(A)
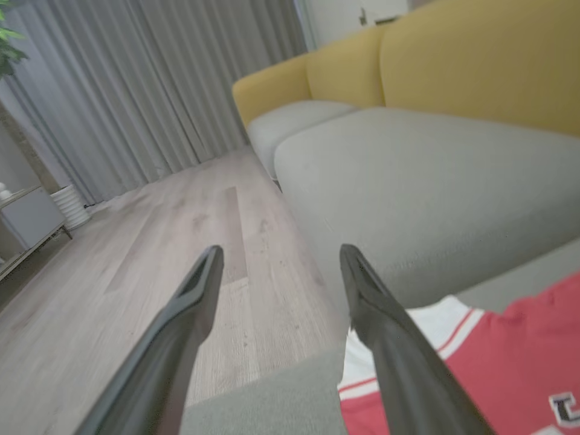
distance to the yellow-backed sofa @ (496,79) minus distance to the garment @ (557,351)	22.6 inches
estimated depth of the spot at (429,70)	41.7 inches
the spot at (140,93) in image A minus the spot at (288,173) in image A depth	76.9 inches
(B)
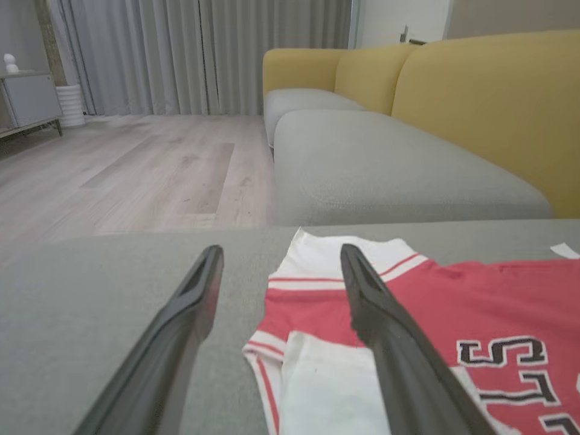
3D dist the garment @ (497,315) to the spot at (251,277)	8.4 inches
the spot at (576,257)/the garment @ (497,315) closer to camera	the garment @ (497,315)
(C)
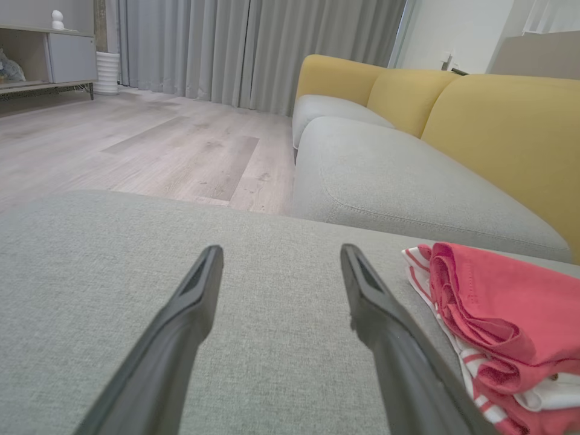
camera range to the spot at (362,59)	127.8 inches
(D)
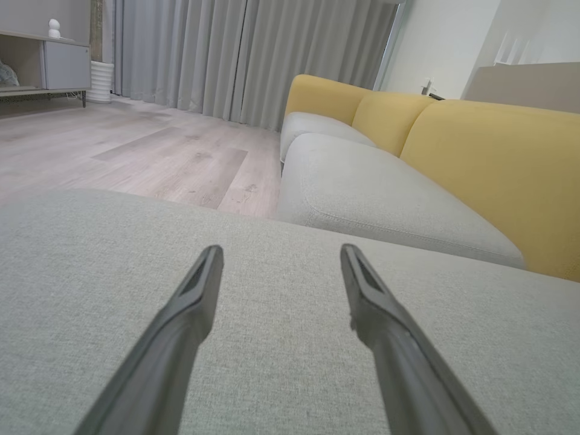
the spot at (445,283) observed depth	13.9 inches
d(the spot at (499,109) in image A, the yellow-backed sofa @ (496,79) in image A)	3.1 inches
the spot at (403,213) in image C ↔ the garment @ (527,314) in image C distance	14.7 inches
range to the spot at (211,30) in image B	120.4 inches
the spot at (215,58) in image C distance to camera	127.3 inches
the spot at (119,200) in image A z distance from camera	120.3 inches
